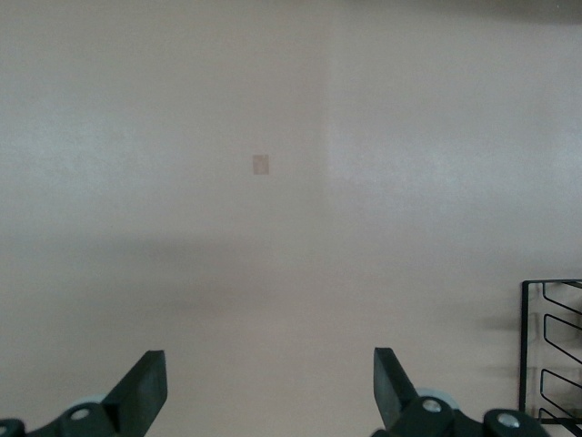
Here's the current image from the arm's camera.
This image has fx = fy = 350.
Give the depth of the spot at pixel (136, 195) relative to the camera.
Roughly 54.6cm from the viewpoint.
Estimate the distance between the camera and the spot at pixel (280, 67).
The spot at pixel (280, 67) sits about 53.5cm away.
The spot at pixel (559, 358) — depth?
55.6cm.
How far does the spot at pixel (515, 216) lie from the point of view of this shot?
Close to 54.5cm.
